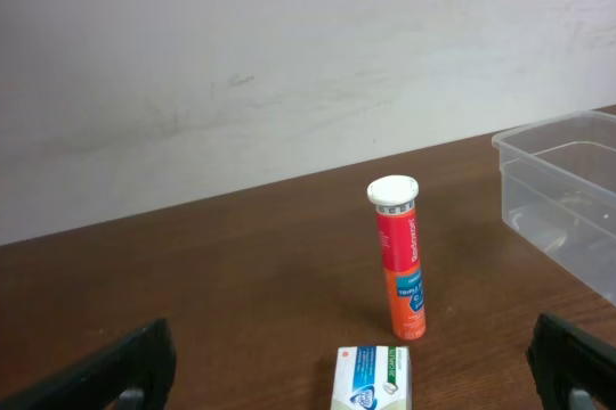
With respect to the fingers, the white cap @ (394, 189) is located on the right.
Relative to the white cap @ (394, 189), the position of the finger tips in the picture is lower.
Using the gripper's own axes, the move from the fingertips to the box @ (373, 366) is 0.5 inches to the right, 5.5 inches down and 4.3 inches forward.
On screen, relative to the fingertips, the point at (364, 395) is lower.
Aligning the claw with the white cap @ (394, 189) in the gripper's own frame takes 1.0 inches to the right and 1.0 inches down.
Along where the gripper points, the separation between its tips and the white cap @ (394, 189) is 6.0 inches.
